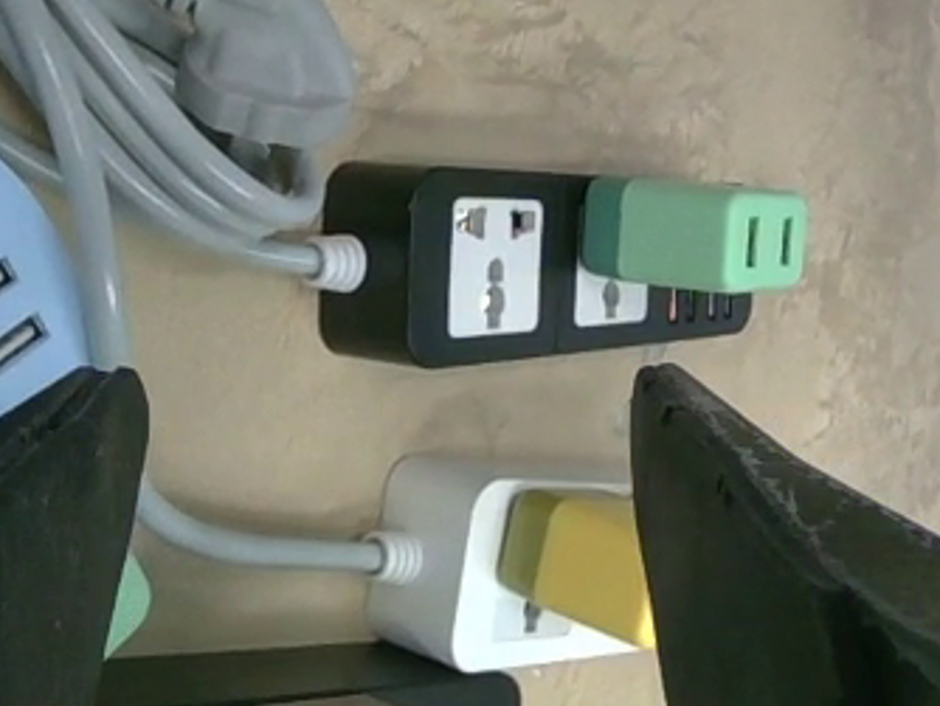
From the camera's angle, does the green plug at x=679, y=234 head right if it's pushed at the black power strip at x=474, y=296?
no

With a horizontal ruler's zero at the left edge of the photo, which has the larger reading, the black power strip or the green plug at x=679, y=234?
the green plug

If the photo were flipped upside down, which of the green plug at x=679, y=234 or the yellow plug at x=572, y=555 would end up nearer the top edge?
the yellow plug

